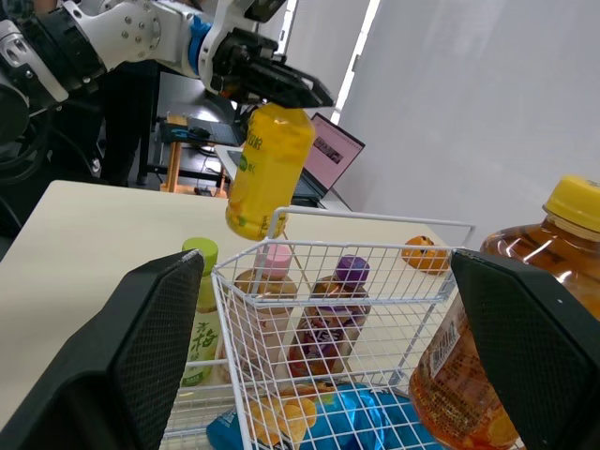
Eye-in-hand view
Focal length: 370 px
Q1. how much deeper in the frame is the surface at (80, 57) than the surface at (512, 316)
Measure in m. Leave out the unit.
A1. 0.236

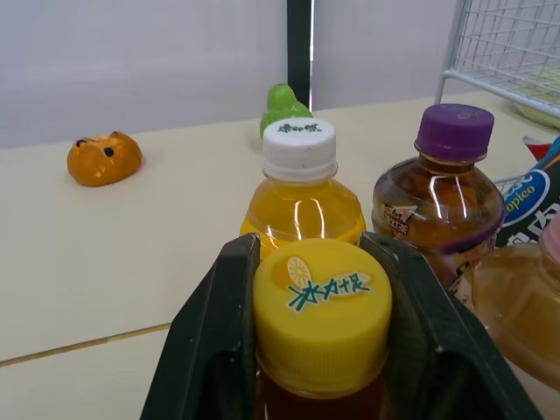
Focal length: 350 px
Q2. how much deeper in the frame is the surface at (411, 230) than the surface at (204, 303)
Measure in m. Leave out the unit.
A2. 0.091

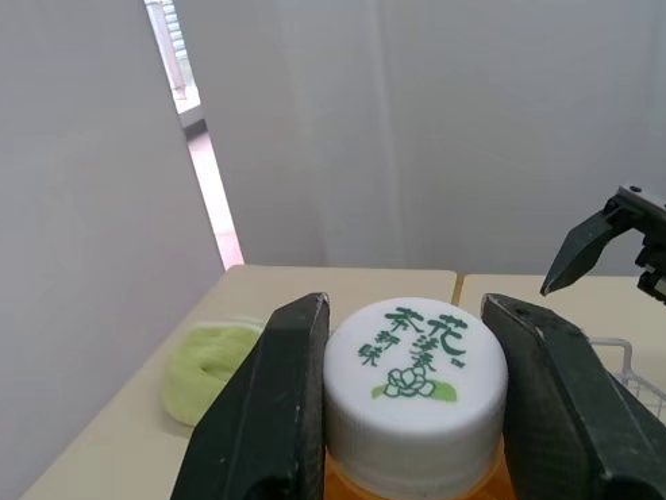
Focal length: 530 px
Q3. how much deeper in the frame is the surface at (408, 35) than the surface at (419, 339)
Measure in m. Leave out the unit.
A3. 0.768

